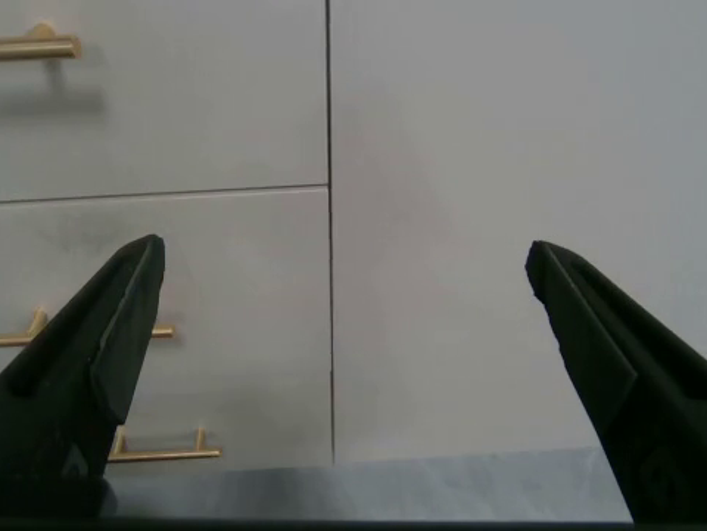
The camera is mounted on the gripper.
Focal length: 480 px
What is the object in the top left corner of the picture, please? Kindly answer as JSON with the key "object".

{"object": "gold-coloured bar handle"}

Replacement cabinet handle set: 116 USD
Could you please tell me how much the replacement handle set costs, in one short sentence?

The replacement handle set costs 116 USD.

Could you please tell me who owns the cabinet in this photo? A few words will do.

Sorry, the photo can't show that.

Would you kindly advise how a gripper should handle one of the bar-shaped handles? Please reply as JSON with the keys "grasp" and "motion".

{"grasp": "close the fingers around the bar, without scraping the panel behind it", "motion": "pull gently and steadily straight away from the front, and stop if it resists"}

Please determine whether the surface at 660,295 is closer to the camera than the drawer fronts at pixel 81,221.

no

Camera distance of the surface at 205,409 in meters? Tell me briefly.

Roughly 0.530 meters.

